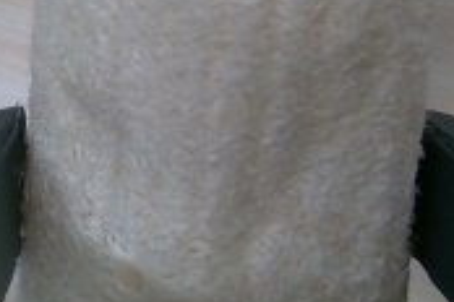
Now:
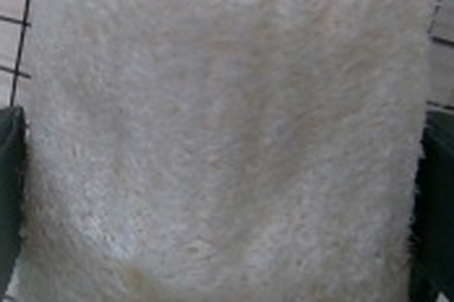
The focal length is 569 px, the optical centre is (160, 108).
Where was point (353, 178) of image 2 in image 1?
moved
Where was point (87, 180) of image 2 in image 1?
moved
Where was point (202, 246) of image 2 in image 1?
moved
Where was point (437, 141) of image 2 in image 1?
on the gripper
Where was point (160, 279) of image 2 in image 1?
moved
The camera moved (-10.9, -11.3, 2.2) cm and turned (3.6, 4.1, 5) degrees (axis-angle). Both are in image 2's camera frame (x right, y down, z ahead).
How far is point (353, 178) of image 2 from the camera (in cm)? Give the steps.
Same point in image 1: it moved, so can't triangulate
Estimated depth ~ 7.1 cm
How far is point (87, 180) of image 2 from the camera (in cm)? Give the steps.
Same point in image 1: it moved, so can't triangulate
Estimated depth ~ 7.4 cm
